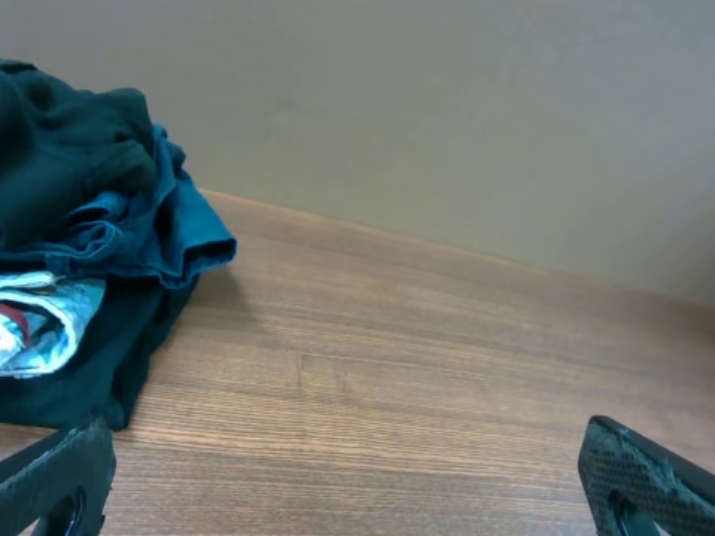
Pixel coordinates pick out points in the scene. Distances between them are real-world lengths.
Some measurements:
Straight-line distance, point column 2, row 334 to point column 420, row 389?
28.9 cm

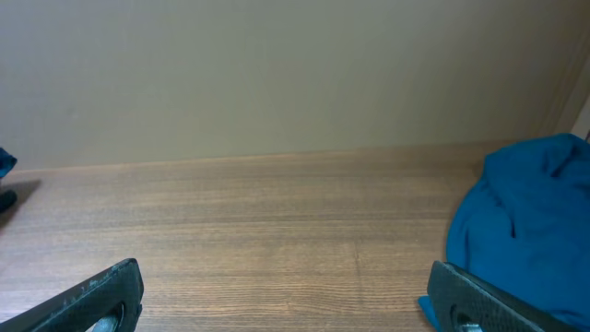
Straight-line distance, point column 302, row 292 to point column 154, row 82?
47.0 cm

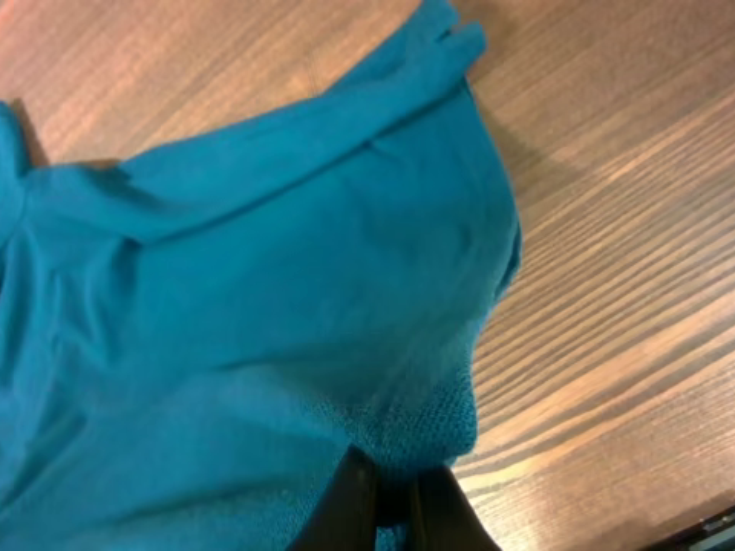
Straight-line distance, point column 32, row 213 to point column 117, row 496?
28.3 cm

